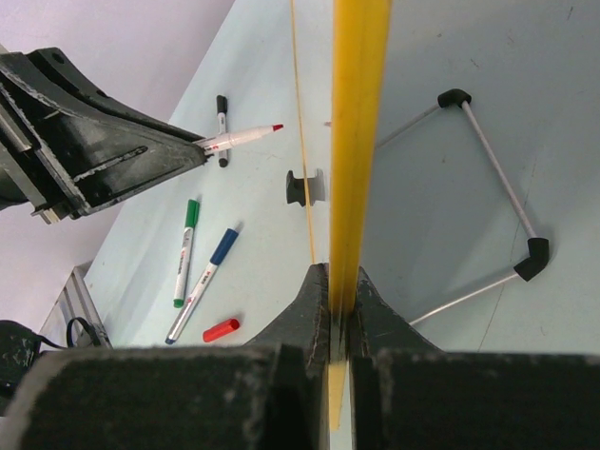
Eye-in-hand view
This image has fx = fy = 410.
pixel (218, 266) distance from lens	0.452 m
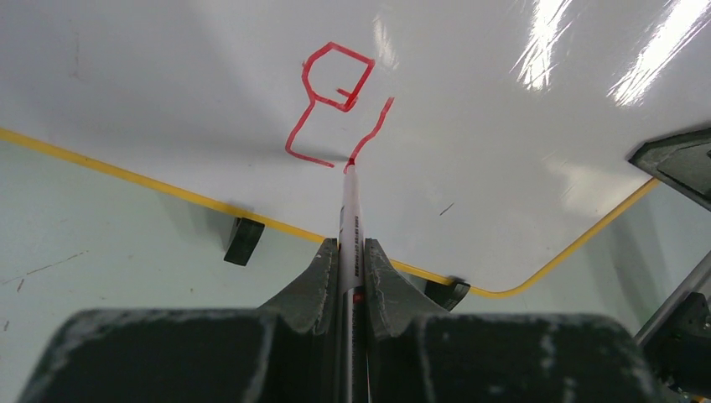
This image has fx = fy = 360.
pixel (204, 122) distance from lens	0.168 m
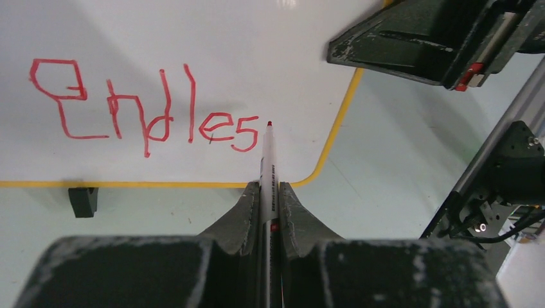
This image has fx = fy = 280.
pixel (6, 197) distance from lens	0.224 m
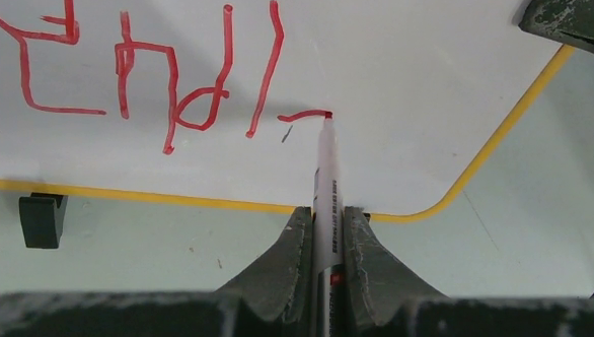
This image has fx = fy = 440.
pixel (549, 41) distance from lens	0.166 m
